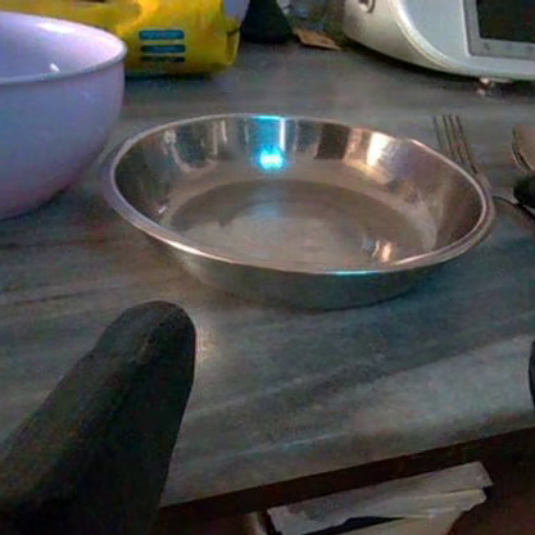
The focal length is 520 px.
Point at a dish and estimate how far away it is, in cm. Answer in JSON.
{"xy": [297, 200], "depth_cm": 24.7}
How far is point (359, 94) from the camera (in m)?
0.451
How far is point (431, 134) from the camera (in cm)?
37.7
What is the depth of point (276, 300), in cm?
17.7
